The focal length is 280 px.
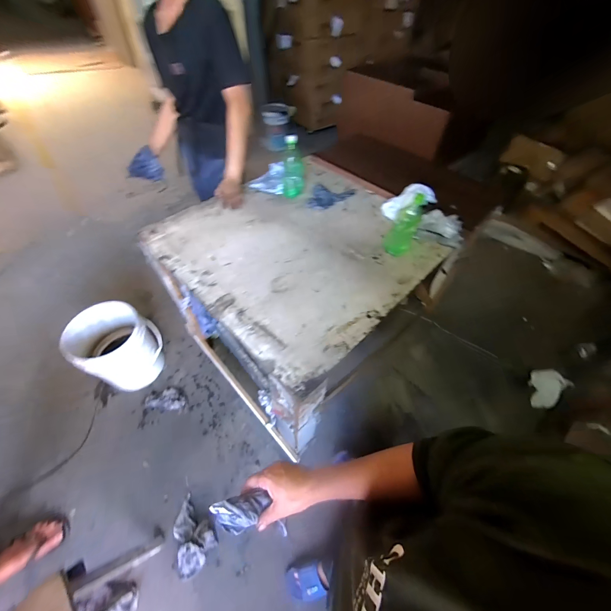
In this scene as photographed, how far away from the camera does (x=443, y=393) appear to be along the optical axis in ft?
5.45

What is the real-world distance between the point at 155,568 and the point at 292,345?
1.06m

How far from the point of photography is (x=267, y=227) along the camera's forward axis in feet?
3.28

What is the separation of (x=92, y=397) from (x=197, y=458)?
0.64 m

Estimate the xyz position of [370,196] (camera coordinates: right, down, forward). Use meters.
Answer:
(0.265, -0.446, 1.127)

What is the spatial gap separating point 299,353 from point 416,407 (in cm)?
106.2

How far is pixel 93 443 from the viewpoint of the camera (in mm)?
1241

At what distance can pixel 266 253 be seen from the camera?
0.89 metres

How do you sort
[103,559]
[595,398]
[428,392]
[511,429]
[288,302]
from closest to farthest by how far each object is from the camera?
[288,302] < [103,559] < [595,398] < [511,429] < [428,392]

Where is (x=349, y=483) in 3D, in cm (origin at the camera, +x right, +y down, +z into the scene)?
(6.4, 25.9, 40.2)

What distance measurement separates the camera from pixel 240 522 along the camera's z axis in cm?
42.1

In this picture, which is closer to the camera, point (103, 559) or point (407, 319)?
point (103, 559)

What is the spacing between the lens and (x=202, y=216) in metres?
0.99

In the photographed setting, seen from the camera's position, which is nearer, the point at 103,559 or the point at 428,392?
the point at 103,559

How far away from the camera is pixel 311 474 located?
43.5 centimetres

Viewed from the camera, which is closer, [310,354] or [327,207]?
[310,354]

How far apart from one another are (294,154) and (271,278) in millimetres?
513

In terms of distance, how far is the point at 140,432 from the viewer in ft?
4.29

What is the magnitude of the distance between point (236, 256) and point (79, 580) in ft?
3.41

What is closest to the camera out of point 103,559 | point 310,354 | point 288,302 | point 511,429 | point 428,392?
point 310,354

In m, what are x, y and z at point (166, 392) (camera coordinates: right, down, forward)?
(-0.713, 0.446, 1.416)

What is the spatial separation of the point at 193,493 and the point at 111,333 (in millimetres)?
866

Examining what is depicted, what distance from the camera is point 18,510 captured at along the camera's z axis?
1084mm
